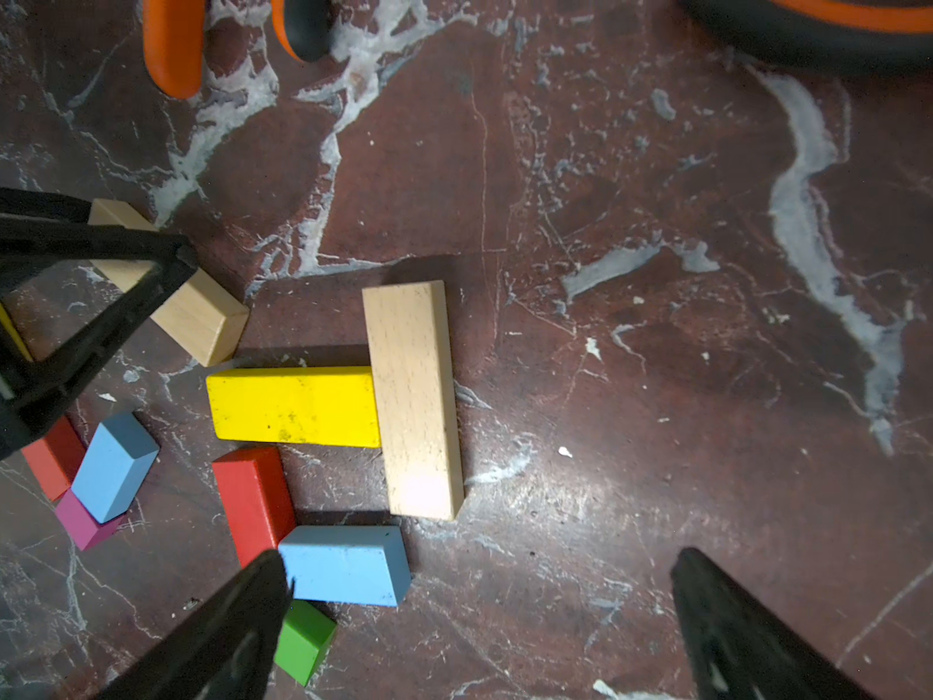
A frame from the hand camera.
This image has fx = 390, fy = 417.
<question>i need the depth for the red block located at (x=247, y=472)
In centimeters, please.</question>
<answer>18.9</answer>
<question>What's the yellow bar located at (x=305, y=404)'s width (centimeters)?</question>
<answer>3.2</answer>
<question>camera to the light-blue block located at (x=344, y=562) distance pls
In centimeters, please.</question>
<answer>18.0</answer>
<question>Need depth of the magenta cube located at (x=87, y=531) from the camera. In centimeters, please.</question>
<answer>23.9</answer>
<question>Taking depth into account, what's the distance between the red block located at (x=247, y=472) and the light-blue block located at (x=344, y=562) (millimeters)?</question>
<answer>62</answer>
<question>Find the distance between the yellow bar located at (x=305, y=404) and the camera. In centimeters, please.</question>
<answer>17.1</answer>
